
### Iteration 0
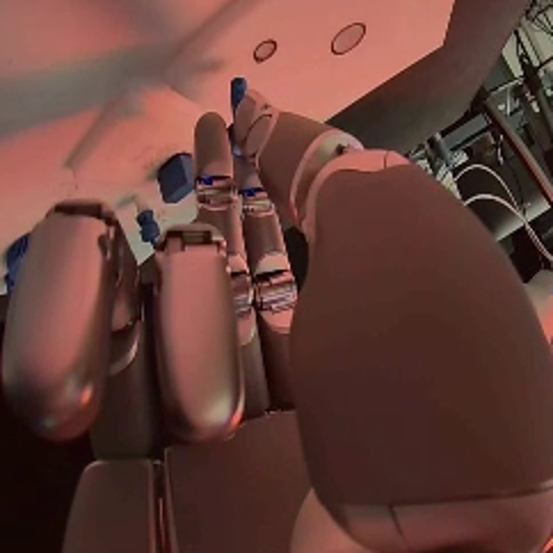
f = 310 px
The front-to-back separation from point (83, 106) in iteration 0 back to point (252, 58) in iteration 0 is 2.2 cm.
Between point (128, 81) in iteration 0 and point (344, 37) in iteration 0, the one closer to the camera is point (128, 81) in iteration 0.

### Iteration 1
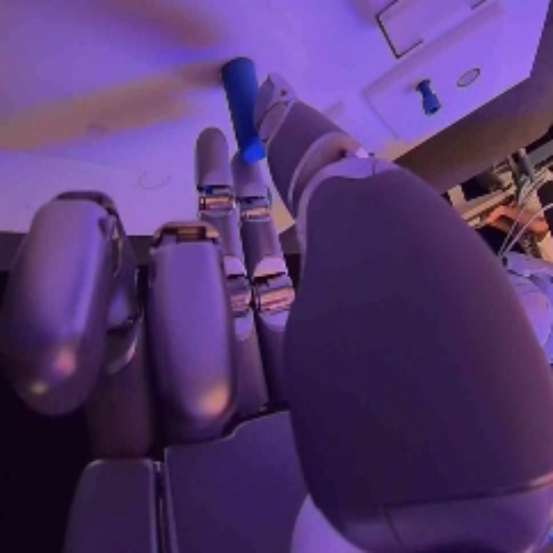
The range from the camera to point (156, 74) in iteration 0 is 11.8 cm.

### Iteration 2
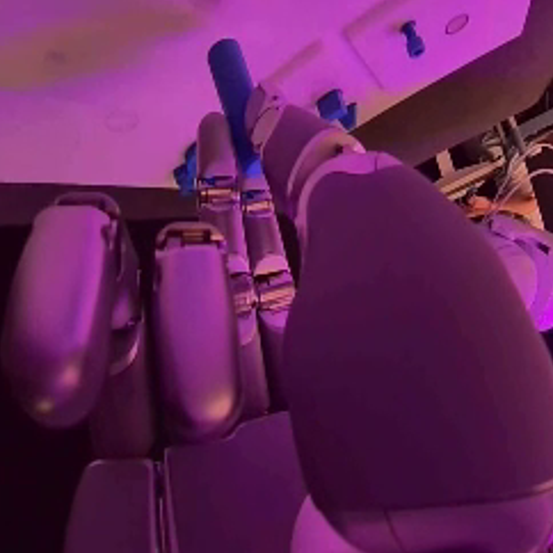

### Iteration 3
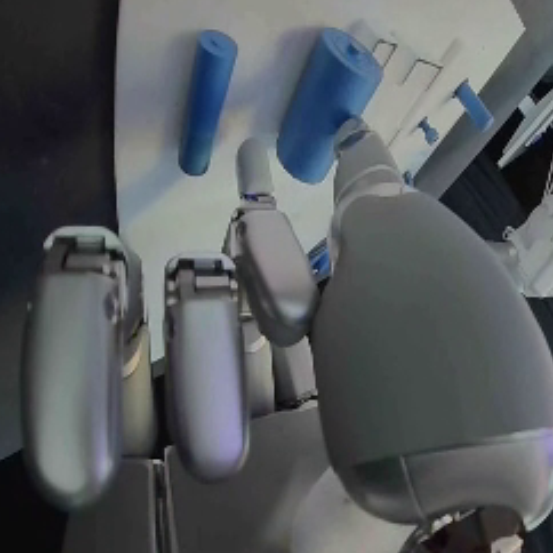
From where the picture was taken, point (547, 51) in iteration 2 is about 26.8 cm away.
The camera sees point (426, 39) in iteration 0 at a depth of 19.4 cm.
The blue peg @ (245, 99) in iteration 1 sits 12.7 cm from the camera.
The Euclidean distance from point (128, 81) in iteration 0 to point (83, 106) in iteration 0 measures 2.2 cm.
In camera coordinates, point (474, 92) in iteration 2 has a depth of 34.2 cm.
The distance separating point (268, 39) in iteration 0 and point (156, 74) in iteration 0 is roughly 5.3 cm.
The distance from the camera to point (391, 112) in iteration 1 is 22.8 cm.
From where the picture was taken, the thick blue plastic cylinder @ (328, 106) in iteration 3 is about 12.7 cm away.
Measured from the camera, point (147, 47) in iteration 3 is 8.8 cm away.
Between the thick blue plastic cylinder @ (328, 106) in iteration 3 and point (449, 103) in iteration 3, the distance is 21.7 cm.
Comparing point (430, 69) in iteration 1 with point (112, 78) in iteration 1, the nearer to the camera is point (112, 78) in iteration 1.
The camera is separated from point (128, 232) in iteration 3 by 15.6 cm.
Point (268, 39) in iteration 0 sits 12.7 cm from the camera.
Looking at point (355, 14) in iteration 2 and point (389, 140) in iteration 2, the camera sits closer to point (355, 14) in iteration 2.
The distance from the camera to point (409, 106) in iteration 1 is 22.4 cm.
